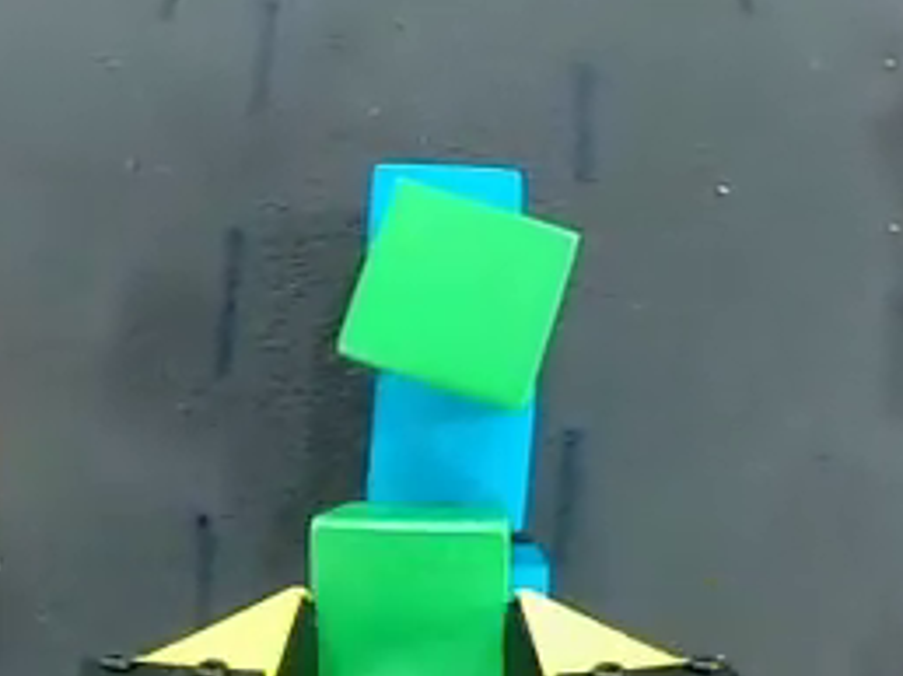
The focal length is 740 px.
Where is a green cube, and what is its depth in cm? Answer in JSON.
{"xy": [456, 302], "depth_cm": 11.1}
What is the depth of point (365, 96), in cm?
18.0
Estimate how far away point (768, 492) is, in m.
0.157
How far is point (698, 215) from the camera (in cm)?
16.8
